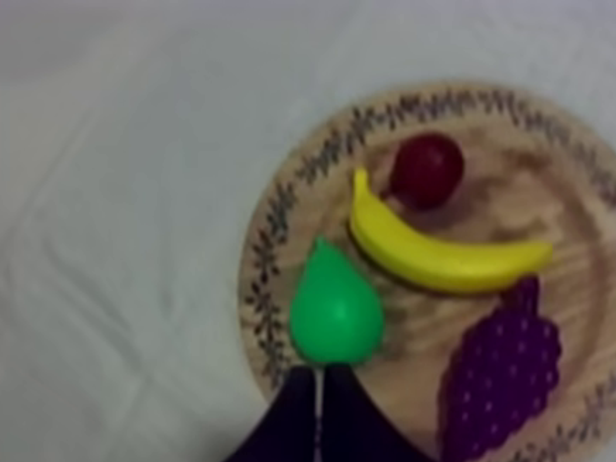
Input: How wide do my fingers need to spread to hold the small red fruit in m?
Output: Roughly 0.048 meters.
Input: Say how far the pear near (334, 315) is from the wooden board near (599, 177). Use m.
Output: I get 0.230 meters.
